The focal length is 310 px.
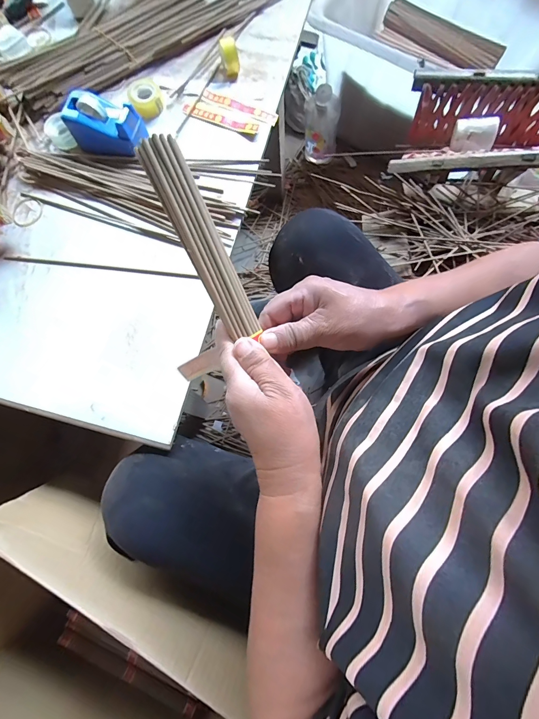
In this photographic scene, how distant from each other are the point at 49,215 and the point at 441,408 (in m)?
0.550

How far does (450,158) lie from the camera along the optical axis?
57.2 centimetres

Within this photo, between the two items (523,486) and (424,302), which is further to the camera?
(424,302)

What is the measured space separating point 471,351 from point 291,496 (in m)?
0.143

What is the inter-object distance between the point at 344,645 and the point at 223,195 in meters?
0.489

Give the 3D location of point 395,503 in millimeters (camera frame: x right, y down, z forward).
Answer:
(67, 77, 167)

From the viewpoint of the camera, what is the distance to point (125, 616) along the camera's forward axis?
366 millimetres

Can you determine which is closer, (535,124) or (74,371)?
(74,371)

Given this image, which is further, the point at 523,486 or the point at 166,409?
the point at 166,409

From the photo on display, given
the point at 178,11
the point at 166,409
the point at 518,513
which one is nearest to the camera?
the point at 518,513

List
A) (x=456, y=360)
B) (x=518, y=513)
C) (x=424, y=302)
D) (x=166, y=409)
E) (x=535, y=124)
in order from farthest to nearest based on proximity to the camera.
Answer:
(x=535, y=124), (x=166, y=409), (x=424, y=302), (x=456, y=360), (x=518, y=513)

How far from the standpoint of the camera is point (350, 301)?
23.5cm

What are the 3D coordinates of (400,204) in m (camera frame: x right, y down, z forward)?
(0.258, -0.305, 0.618)

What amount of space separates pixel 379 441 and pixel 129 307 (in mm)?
357

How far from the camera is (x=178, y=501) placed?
354mm

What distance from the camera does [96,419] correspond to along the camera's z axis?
38.8cm

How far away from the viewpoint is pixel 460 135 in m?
0.575

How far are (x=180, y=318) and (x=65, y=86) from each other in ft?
1.373

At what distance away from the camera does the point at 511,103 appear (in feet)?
1.839

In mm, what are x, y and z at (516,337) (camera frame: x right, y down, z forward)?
(135, -12, 173)

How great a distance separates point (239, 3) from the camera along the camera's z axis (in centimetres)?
51.6

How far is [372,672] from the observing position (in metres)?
0.137

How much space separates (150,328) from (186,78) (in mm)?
429
